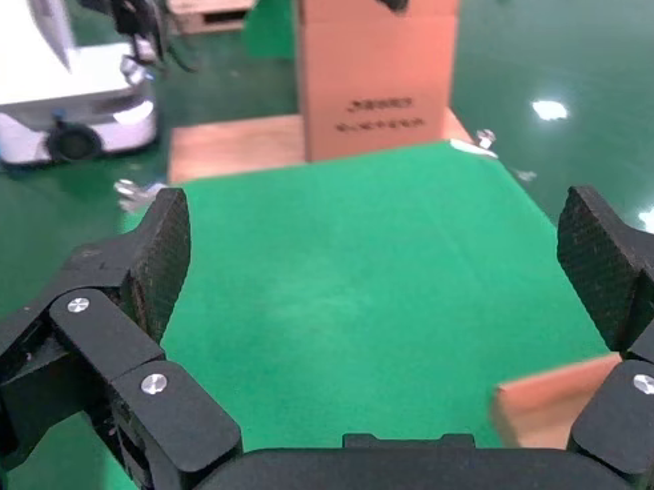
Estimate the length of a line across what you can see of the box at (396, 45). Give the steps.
Actual size ≈ 41.9 cm
Endpoints: (297, 49), (454, 43)
Apparent size = √((454 - 297)² + (49 - 43)²) = 157 px
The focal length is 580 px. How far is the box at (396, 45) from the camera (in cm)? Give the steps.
Depth = focal length · actual size / apparent size = 580 · 41.9 / 157 = 154.8 cm
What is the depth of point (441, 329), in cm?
67.2
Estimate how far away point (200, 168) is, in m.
2.252
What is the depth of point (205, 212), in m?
0.862
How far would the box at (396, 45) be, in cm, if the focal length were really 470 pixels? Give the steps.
Depth = focal length · actual size / apparent size = 470 · 41.9 / 157 = 125.4 cm
